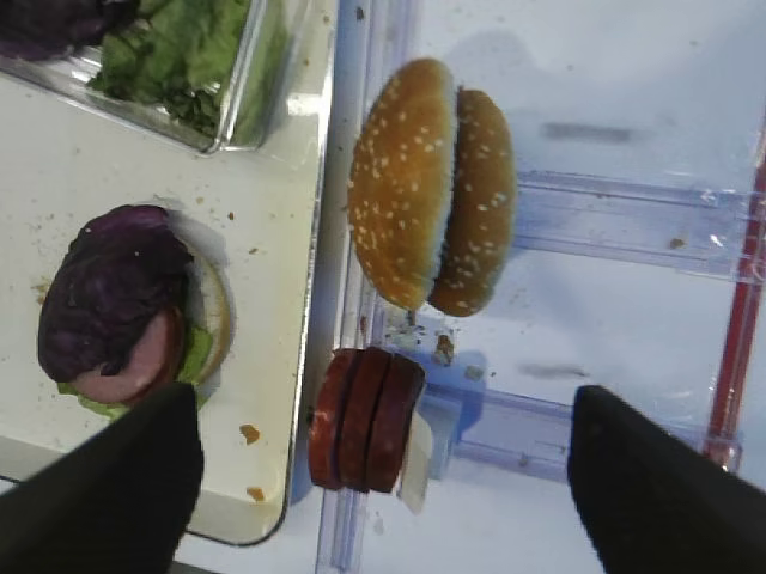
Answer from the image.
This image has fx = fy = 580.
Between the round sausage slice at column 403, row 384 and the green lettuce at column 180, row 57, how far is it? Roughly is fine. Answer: about 0.19 m
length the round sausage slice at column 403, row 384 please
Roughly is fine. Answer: about 0.06 m
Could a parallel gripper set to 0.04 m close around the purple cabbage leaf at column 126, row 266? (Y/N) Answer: N
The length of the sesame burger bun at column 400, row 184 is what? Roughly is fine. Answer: about 0.09 m
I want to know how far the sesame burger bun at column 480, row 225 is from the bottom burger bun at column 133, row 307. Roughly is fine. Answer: about 0.17 m
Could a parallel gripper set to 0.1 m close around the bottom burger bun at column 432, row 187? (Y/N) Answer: Y
